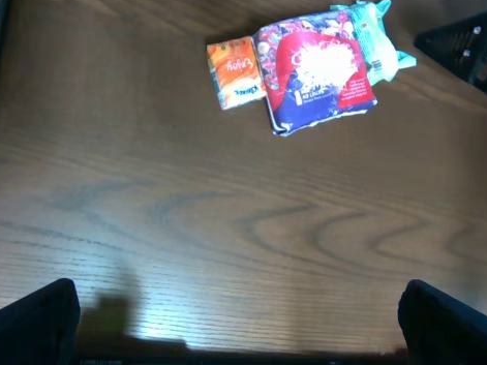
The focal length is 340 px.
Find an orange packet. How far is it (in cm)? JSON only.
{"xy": [232, 56], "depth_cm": 38.5}
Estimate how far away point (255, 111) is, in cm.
43.0
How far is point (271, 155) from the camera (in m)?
0.436
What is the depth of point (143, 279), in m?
0.396
